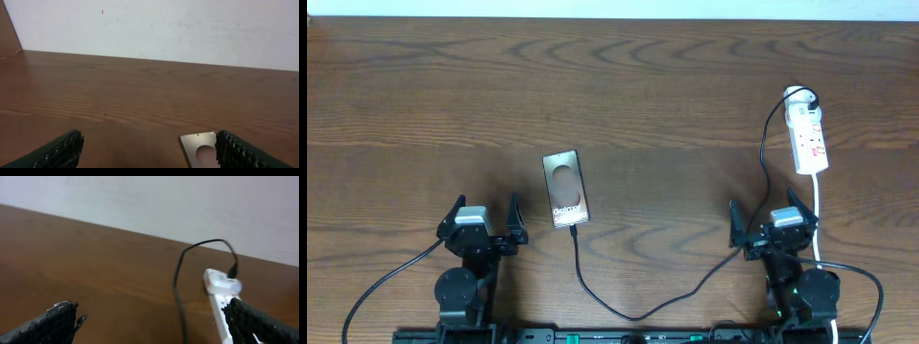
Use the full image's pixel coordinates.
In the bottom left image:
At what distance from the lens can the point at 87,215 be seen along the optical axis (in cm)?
62.2

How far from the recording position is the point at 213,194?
51.6 cm

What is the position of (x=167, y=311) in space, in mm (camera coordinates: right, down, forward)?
(39, 106, 307)

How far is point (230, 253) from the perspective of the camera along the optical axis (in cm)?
58.3

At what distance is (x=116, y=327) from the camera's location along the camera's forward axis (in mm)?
264

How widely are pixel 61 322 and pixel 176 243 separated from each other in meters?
0.542

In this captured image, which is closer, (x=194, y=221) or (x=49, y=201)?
(x=194, y=221)

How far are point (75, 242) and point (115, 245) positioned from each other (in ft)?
0.431

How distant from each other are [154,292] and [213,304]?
133 mm

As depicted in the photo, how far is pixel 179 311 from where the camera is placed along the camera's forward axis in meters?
0.311

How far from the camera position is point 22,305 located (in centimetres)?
27.5

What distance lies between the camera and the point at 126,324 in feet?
0.888

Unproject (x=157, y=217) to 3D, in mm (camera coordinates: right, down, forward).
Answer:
(35, -162, 585)

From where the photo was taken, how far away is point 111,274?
1.260 feet

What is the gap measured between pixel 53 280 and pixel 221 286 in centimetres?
37.0

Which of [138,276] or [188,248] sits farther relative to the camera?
[188,248]

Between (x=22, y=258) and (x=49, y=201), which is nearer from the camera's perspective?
(x=22, y=258)
